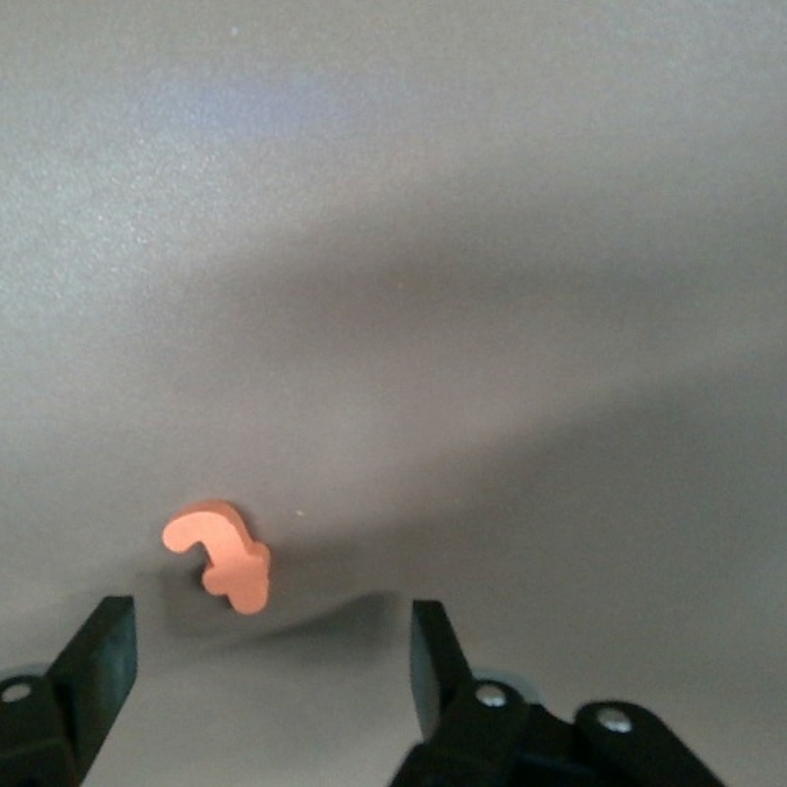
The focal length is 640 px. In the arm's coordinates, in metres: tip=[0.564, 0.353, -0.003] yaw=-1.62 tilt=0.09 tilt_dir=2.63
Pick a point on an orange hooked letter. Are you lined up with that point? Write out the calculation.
Orange hooked letter: pixel (220, 556)
Going straight down, the gripper lands at: (278, 622)
Gap right in the image ≈ -0.013 m
Gap up in the image ≈ 0.022 m
Image right, in the arm's axes = (cos(yaw), sin(yaw)) = (cos(-1.62), sin(-1.62)) = (-0.049, -0.999)
Image up, in the arm's axes = (-sin(yaw), cos(yaw)) = (0.999, -0.049)
Move = gap right * image right + gap up * image up = -0.013 * (-0.049, -0.999) + 0.022 * (0.999, -0.049) = (0.023, 0.012) m
Target = tip + move = (0.564, 0.353) + (0.023, 0.012) = (0.587, 0.365) m
Distance to move = sqrt(0.023^2 + 0.012^2) = 0.026 m
Lined up (within 0.02 m)? 0.026 >= 0.02, so no
